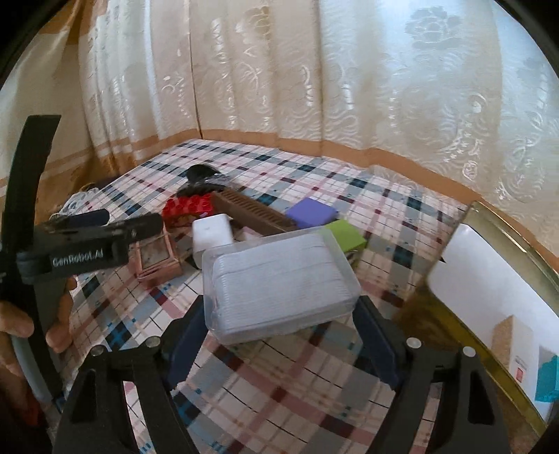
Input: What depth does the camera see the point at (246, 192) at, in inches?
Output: ~10.6 inches
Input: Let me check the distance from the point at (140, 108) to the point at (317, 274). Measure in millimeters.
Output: ~710 millimeters
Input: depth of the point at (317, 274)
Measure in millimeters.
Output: ~112 millimeters
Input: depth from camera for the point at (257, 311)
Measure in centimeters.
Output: ~9.9 centimeters
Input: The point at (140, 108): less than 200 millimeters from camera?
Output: no
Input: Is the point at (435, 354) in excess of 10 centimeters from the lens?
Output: no
